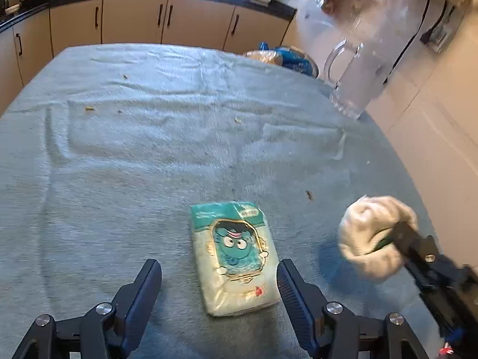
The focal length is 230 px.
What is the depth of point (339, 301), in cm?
16.4
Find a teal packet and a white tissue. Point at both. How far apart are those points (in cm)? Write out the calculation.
Teal packet: at (236, 257), depth ≈ 13.9 cm
White tissue: at (370, 217), depth ≈ 13.4 cm
Offset in the image plane ≈ 10.0 cm
Depth offset = 13.9 − 13.4 = 0.5 cm
Distance = √(offset in the image plane² + depth offset²) = √(10.0² + 0.5²) = 10.0 cm
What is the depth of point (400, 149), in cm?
47.0
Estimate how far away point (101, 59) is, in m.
0.282
